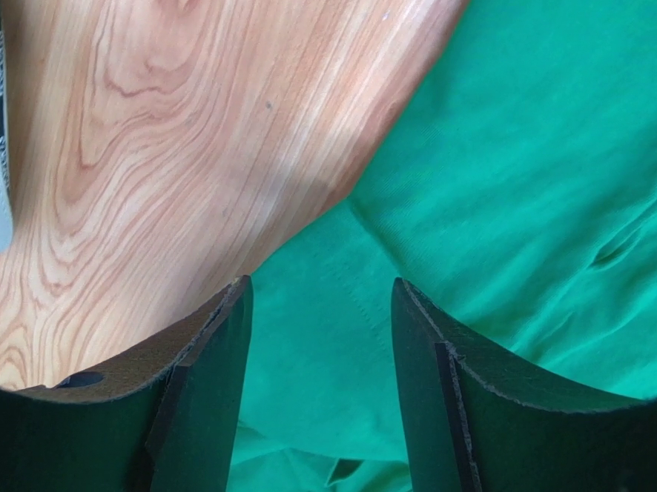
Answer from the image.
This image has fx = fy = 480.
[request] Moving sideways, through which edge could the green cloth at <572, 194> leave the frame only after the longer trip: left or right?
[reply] left
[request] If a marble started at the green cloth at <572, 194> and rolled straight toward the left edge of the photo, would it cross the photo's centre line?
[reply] yes
